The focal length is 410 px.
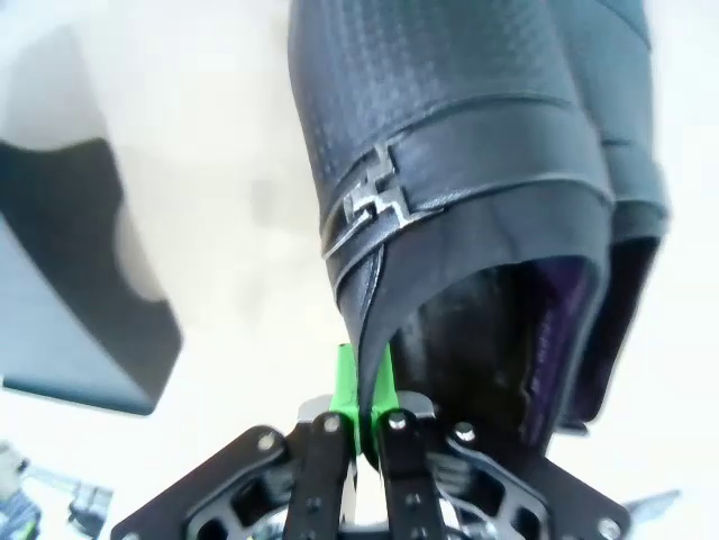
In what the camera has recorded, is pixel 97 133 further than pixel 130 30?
Yes

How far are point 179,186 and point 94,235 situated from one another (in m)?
0.059

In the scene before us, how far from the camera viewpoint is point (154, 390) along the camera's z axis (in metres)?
0.247

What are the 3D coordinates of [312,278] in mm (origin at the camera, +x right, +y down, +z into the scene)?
(-30, -2, 253)

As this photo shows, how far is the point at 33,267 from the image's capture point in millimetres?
151

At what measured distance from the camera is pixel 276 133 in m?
0.205

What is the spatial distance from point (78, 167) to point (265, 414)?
0.242m

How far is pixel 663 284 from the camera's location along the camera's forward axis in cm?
23.5

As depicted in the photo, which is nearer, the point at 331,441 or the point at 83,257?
the point at 331,441

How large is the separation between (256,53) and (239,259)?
12.5 cm

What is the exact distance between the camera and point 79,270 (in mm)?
185

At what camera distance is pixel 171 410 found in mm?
341

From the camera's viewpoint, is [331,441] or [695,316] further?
[695,316]

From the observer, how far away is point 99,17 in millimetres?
166

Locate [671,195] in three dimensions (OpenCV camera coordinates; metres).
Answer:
(0.197, -0.054, 0.201)

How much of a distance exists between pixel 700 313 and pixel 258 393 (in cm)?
36.7

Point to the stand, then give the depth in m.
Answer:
(67, 294), 0.175 m

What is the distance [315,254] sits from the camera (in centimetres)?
24.3
